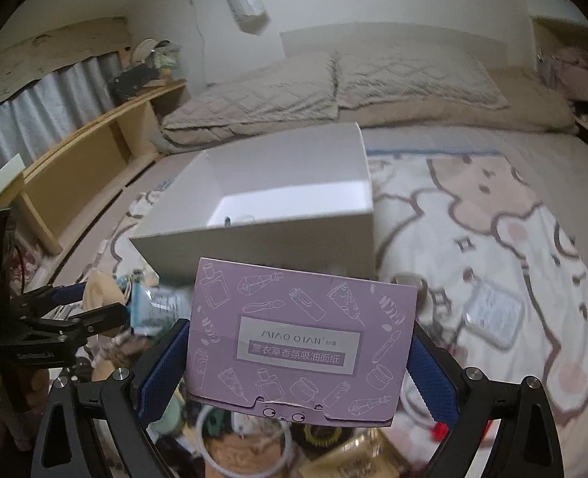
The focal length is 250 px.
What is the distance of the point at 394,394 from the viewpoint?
8.1cm

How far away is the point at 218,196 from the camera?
1.686 feet

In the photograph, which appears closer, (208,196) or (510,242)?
(510,242)

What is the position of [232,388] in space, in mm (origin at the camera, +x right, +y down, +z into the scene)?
(-25, 60, 85)

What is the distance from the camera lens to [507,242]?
258mm

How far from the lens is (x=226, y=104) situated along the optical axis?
2.722ft

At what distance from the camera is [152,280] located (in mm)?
360

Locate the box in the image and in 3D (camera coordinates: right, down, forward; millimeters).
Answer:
[263, 236], at (-29, -3, 236)

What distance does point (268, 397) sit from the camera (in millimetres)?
83

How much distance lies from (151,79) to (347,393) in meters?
1.35

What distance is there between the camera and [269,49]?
0.93 m

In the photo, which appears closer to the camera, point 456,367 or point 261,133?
point 456,367

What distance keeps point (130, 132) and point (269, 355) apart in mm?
1306

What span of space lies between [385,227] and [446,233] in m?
0.09

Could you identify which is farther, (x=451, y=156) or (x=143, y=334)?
(x=451, y=156)

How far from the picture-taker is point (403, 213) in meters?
0.36

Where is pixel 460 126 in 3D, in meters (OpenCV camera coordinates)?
(0.564, -0.396, 0.645)

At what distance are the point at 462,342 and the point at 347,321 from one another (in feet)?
0.64

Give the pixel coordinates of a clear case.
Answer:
(495,316)

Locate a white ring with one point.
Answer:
(247,444)
